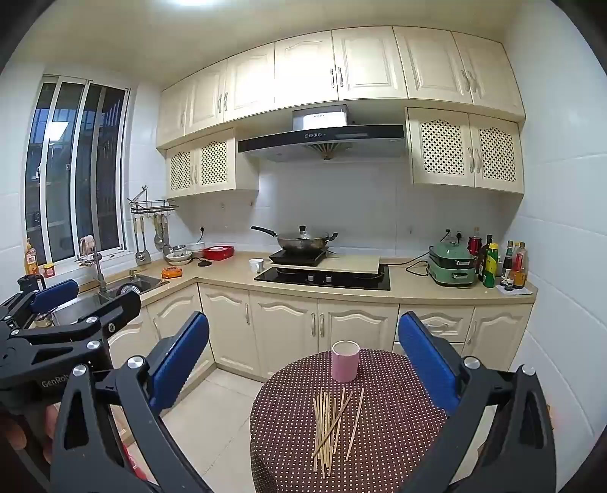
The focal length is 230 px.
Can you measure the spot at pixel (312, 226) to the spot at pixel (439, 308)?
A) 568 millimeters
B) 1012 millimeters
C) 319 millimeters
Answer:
B
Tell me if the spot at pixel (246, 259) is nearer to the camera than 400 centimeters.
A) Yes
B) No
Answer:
A
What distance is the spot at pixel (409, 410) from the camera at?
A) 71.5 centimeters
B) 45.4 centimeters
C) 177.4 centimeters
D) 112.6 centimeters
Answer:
B
